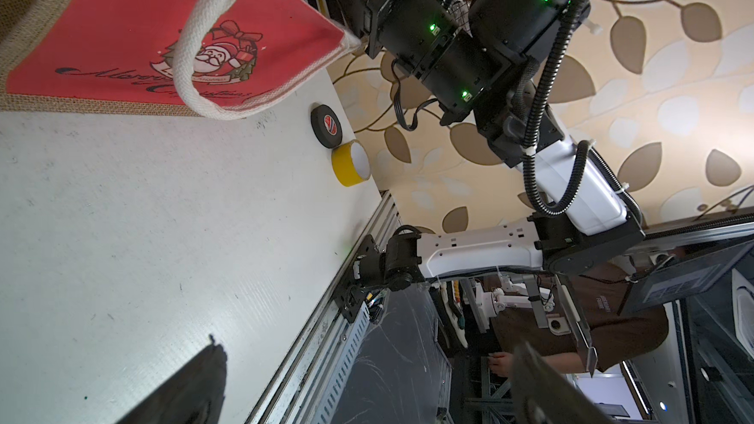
**What lateral correction lines the TCP up with the canvas bag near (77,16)? No need to be exact. Write numbers in words.**
Nineteen centimetres left

**Camera-to-canvas bag range? No need to be exact. Write numbers in words.**
Eighteen centimetres

**How far vertically does the canvas bag sit from the gripper's forward line, in the gripper's own frame? No need to be exact. Write numbers in words.**
Ten centimetres up

